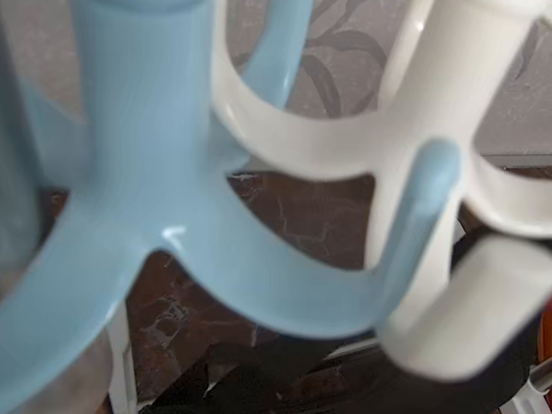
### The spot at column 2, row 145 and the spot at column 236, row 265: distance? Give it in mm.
33 millimetres

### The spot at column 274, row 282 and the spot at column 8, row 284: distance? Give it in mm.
38 millimetres

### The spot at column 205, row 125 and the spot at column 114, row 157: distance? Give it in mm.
12 millimetres

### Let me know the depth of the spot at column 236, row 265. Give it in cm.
7.5 centimetres

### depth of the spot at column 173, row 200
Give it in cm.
7.1 centimetres

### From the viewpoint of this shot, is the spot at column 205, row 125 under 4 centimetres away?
nope

